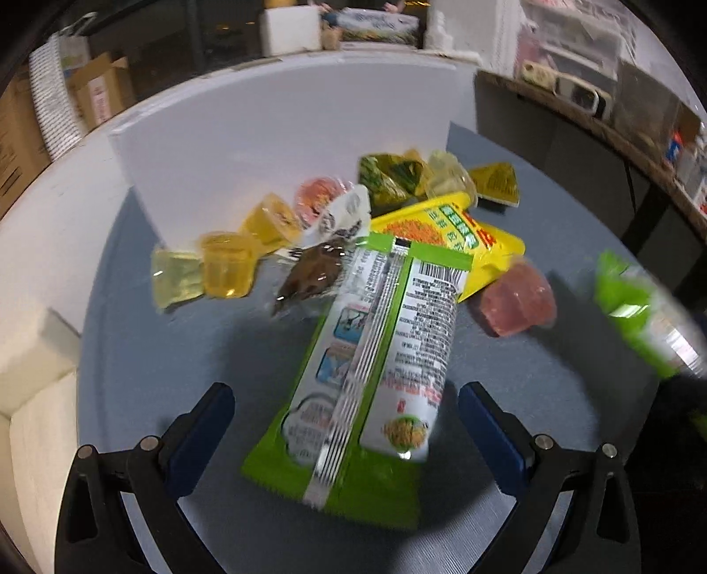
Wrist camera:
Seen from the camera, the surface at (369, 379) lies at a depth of 11.5 cm.
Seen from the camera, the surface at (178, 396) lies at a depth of 12.7 cm.
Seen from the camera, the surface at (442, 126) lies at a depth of 21.9 cm.
